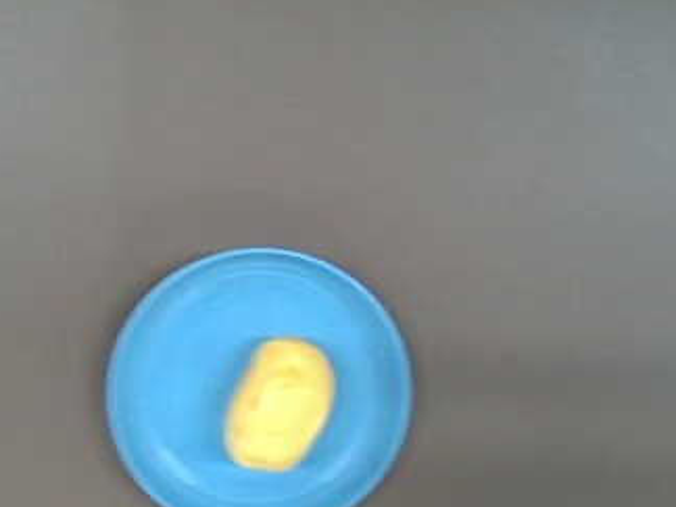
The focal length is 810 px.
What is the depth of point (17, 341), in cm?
54.9
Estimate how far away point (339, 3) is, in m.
0.506
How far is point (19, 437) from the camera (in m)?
0.562
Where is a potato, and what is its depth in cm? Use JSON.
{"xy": [280, 405], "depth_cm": 50.6}
